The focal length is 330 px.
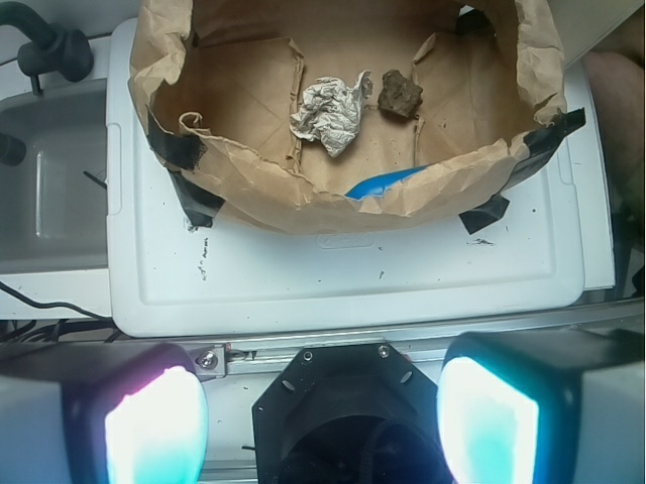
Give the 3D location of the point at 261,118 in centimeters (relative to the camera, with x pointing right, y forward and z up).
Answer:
(-3.9, 28.3, 11.0)

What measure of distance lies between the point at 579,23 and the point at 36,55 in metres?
0.447

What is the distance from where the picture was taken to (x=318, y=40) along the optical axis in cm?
28.7

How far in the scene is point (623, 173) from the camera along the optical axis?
273 millimetres

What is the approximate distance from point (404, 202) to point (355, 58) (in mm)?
196

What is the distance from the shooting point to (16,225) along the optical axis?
0.317m

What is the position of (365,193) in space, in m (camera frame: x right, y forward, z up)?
(0.046, 0.258, 0.042)

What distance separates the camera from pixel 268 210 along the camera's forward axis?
0.561ft

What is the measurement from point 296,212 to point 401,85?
17.2 centimetres

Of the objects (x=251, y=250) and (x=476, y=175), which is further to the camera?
(x=251, y=250)

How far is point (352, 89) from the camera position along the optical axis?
264 mm

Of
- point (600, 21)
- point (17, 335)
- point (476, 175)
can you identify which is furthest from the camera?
point (17, 335)

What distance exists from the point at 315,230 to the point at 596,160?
28.0cm

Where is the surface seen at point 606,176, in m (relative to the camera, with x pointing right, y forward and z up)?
(0.268, 0.274, 0.063)

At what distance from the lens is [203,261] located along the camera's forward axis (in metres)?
0.280

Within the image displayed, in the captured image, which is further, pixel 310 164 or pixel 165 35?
pixel 310 164

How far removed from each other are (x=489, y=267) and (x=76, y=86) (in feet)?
1.367

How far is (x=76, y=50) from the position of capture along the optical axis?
0.283 meters

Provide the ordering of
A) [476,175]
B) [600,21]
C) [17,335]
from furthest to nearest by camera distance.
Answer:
[17,335] > [600,21] > [476,175]

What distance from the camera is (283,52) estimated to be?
0.284 m

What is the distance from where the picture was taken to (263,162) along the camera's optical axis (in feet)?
0.532

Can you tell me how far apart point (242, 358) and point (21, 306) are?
22.2 cm

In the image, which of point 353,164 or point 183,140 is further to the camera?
point 353,164
